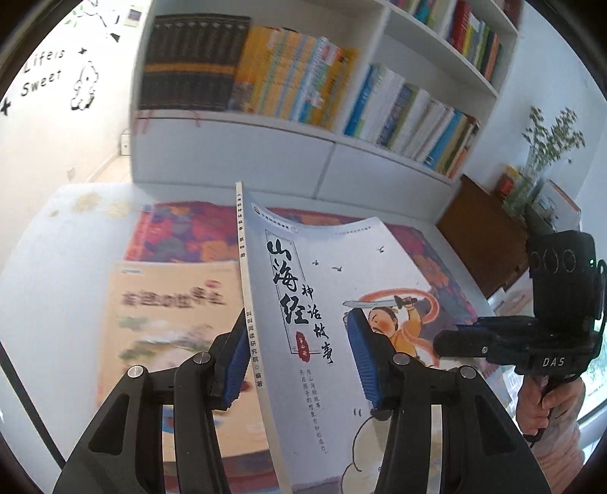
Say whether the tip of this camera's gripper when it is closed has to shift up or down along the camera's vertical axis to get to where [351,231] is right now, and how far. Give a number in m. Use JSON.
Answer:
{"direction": "up", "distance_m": 0.057}

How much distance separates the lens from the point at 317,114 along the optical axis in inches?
20.24

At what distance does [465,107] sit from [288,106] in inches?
26.33

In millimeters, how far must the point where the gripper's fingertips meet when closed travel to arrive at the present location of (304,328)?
13

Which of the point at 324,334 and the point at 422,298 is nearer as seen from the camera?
the point at 324,334

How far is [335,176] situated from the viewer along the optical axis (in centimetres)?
60.3

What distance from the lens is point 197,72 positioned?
1.139ft

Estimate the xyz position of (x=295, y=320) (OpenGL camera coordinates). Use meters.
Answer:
(-0.003, -0.041, -0.139)

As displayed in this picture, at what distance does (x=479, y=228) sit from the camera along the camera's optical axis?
61.6cm

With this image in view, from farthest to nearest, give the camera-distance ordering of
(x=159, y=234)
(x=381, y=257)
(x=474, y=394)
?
1. (x=159, y=234)
2. (x=381, y=257)
3. (x=474, y=394)

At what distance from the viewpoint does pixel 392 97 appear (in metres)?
0.496

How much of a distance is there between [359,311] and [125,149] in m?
2.935

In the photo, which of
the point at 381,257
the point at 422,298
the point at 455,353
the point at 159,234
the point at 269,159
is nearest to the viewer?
the point at 455,353

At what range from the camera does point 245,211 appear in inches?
6.36

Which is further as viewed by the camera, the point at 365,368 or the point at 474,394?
the point at 365,368

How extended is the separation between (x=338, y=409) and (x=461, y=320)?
49.3 centimetres

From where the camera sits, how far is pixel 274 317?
5.11 inches

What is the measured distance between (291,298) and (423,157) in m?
0.733

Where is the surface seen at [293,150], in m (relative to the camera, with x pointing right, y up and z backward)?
(-0.018, 0.249, -0.528)

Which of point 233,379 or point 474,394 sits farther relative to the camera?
point 233,379

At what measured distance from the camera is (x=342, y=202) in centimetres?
66.9

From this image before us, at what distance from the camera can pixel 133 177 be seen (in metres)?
0.458

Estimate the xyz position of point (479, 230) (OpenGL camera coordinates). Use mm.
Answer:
(600, 80, -615)

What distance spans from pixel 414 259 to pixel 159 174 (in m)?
0.680

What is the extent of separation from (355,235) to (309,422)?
0.175 m

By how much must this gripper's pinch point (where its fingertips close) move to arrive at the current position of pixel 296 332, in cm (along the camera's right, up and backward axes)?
(-0.2, -1.2, -0.3)

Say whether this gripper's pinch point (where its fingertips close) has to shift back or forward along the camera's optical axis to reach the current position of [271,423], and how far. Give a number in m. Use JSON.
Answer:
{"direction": "back", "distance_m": 0.050}
